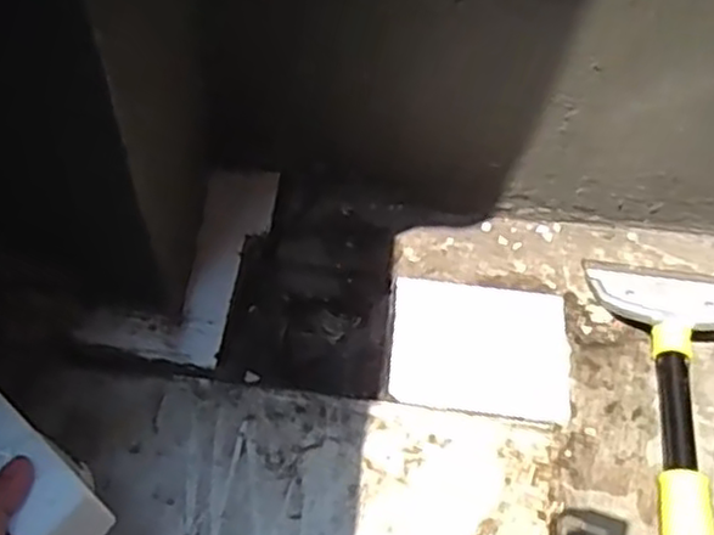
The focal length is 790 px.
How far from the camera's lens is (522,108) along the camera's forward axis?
537mm

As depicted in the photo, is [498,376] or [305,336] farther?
[305,336]

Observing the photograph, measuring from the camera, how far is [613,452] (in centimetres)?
51.8

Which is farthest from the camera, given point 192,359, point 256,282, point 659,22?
point 256,282

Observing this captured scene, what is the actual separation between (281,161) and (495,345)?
0.20 metres

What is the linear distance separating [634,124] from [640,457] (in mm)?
215

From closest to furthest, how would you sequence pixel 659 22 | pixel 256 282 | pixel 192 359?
pixel 659 22 < pixel 192 359 < pixel 256 282

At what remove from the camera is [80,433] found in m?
0.48

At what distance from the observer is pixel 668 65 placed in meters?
0.49

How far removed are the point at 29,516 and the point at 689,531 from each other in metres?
0.36

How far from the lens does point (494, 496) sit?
49.7 centimetres

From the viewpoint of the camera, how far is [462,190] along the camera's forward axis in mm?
607

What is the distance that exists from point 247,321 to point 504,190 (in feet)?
0.70

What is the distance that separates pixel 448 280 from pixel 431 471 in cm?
14.8

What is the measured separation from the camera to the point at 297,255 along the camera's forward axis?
59.3 cm

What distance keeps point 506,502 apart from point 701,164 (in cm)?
26.7

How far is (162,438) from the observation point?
1.615 feet

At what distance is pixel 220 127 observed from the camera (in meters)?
0.55

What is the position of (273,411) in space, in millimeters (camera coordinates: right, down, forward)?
(-54, 92, 508)

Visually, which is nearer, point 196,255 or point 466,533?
point 466,533

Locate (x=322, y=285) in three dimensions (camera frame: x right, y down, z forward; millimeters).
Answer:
(-26, 13, 603)

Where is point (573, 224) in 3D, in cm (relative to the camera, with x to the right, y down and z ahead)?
(16.7, -3.4, 62.5)

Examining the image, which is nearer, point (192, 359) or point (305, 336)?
point (192, 359)
